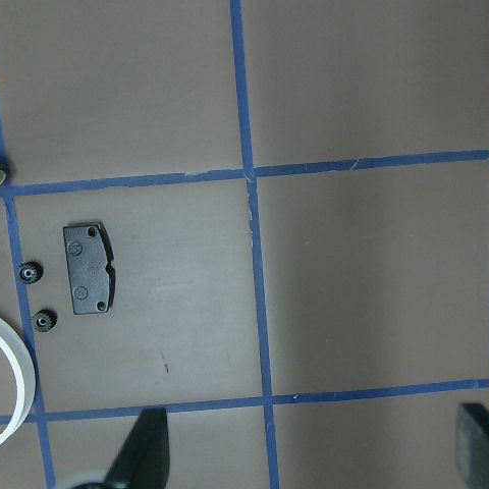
1. The gear near (30, 272) within 200 millimetres of the fingers' ends? Reply YES or NO.
NO
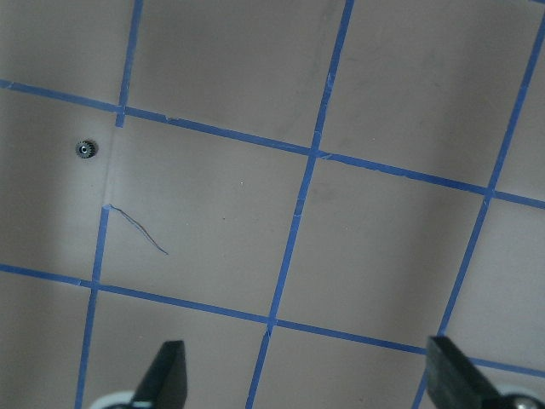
2. The gear within 1000 millimetres of the fingers' ends? Reply YES or NO.
YES
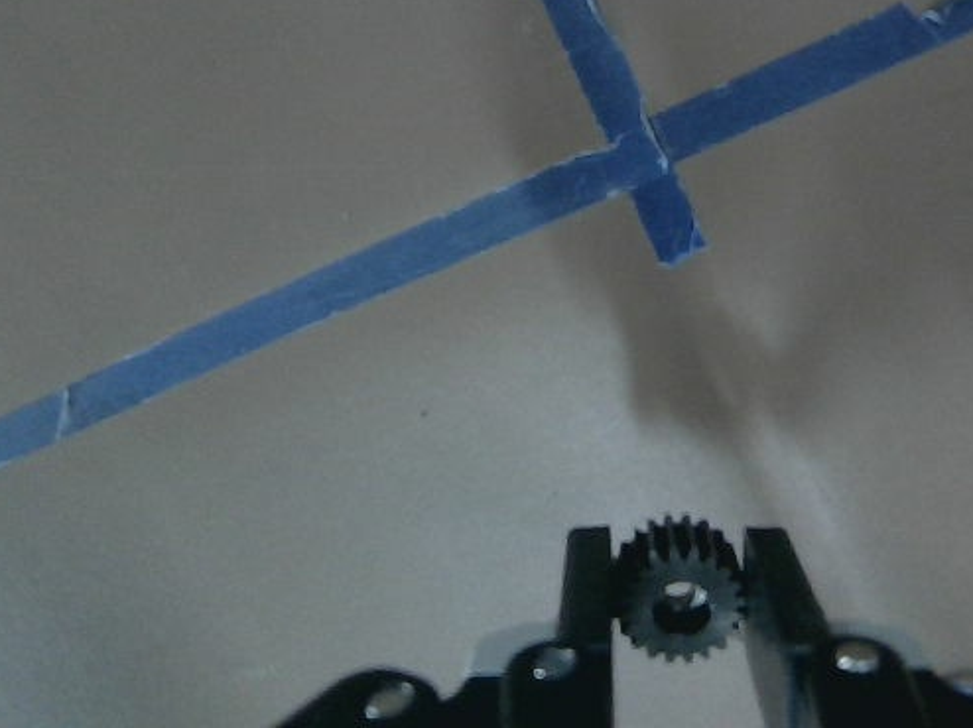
3. The gear within 31 millimetres of the fingers' ends? Reply YES or NO.
YES
